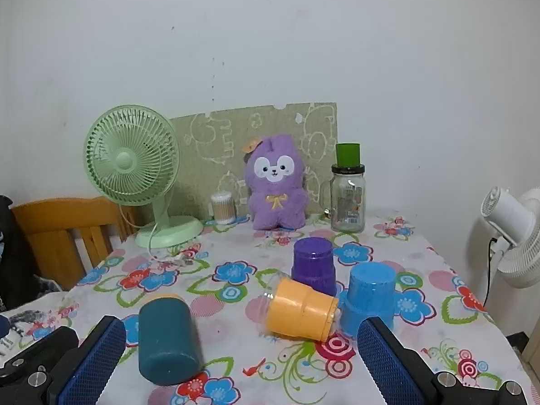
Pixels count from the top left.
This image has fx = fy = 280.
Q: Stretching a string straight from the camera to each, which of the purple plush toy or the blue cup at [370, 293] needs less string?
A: the blue cup
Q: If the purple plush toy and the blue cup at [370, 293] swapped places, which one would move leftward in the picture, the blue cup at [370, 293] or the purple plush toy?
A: the blue cup
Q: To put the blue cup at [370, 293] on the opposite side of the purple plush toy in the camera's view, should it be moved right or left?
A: left
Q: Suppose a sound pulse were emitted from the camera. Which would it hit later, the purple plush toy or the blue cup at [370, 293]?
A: the purple plush toy
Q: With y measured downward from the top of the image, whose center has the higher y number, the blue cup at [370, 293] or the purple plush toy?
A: the blue cup
